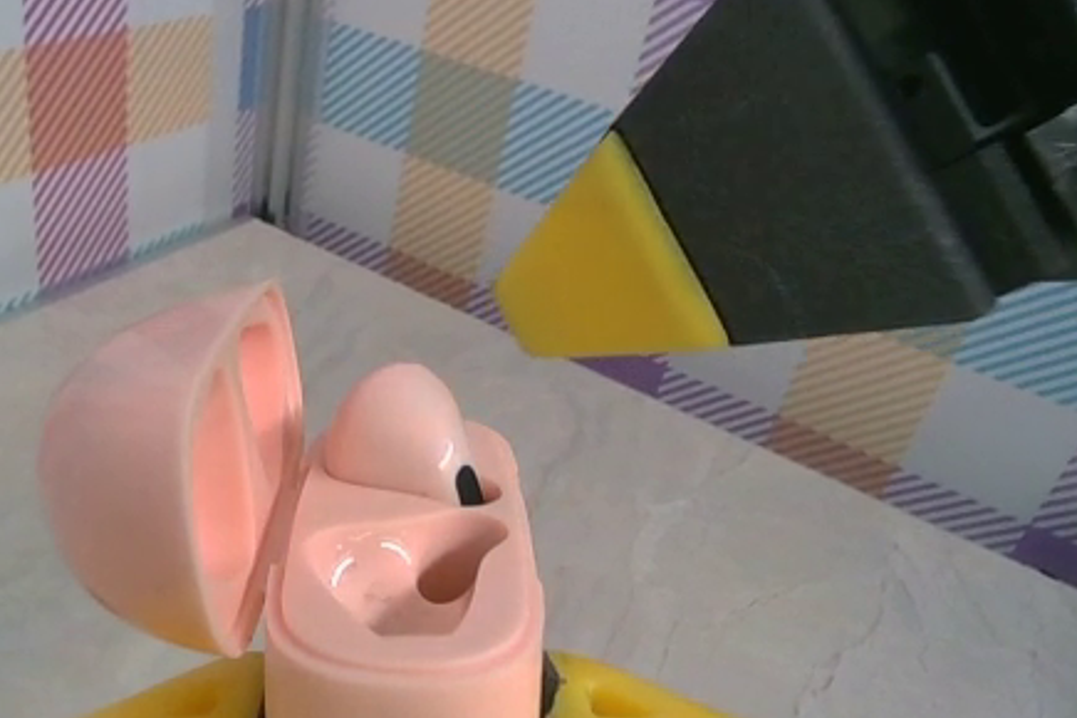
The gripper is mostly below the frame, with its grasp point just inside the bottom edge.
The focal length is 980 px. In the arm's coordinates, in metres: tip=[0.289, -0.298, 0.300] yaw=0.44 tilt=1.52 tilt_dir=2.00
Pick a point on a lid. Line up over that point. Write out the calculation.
Lid: pixel (172, 434)
Going straight down, the gripper lands at: (405, 712)
Gap right in the image ~ -0.023 m
Gap up in the image ~ -0.004 m
Image right, in the arm's axes = (cos(yaw), sin(yaw)) = (cos(0.44), sin(0.44)) = (0.905, 0.426)
Image up, in the arm's axes = (-sin(yaw), cos(yaw)) = (-0.426, 0.905)
Move = gap right * image right + gap up * image up = -0.023 * (0.905, 0.426) + (-0.004) * (-0.426, 0.905) = (-0.019, -0.013) m
Target = tip + move = (0.289, -0.298) + (-0.019, -0.013) = (0.270, -0.311) m
Distance to move = sqrt((-0.019)**2 + (-0.013)**2) = 0.023 m
Lined up already (within 0.02 m)? 0.023 >= 0.02, so no
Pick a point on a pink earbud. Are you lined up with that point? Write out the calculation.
Pink earbud: pixel (397, 434)
Going straight down, the gripper lands at: (405, 712)
Gap right in the image ~ -0.005 m
Gap up in the image ~ 0.009 m
Image right, in the arm's axes = (cos(yaw), sin(yaw)) = (cos(0.44), sin(0.44)) = (0.905, 0.426)
Image up, in the arm's axes = (-sin(yaw), cos(yaw)) = (-0.426, 0.905)
Move = gap right * image right + gap up * image up = -0.005 * (0.905, 0.426) + 0.009 * (-0.426, 0.905) = (-0.008, 0.006) m
Target = tip + move = (0.289, -0.298) + (-0.008, 0.006) = (0.281, -0.292) m
Distance to move = sqrt((-0.008)**2 + 0.006**2) = 0.010 m
Lined up (within 0.02 m)? 0.010 < 0.02, so yes
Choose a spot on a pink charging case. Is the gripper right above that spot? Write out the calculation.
Pink charging case: pixel (194, 508)
Going straight down, the gripper lands at: (405, 712)
Gap right in the image ~ -0.020 m
Gap up in the image ~ -0.006 m, ignoring height (the point only appears above the landing spot because of the viewpoint)
Image right, in the arm's axes = (cos(yaw), sin(yaw)) = (cos(0.44), sin(0.44)) = (0.905, 0.426)
Image up, in the arm's axes = (-sin(yaw), cos(yaw)) = (-0.426, 0.905)
Move = gap right * image right + gap up * image up = -0.020 * (0.905, 0.426) + (-0.006) * (-0.426, 0.905) = (-0.016, -0.014) m
Target = tip + move = (0.289, -0.298) + (-0.016, -0.014) = (0.273, -0.312) m
Distance to move = sqrt((-0.016)**2 + (-0.014)**2) = 0.021 m
Lined up (within 0.02 m)? 0.021 >= 0.02, so no
